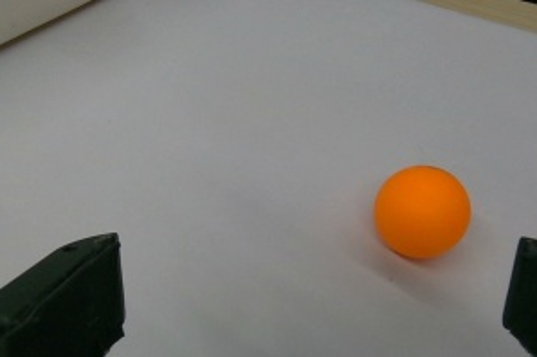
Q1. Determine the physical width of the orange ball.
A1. 1.5 inches

